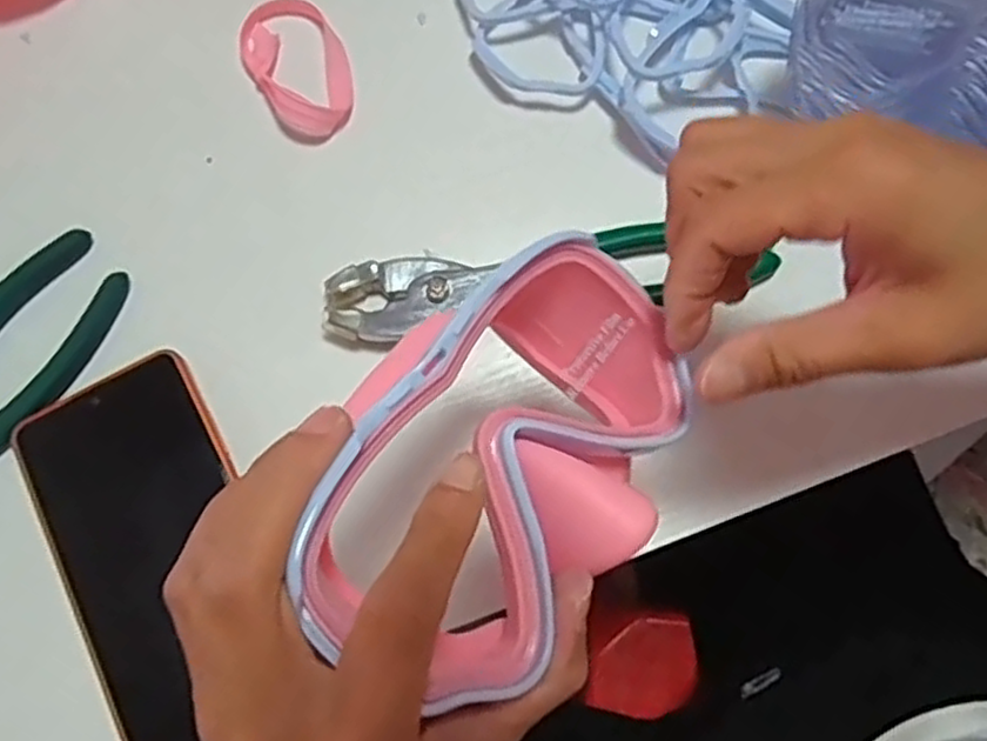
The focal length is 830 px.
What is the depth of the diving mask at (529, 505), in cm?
24.7
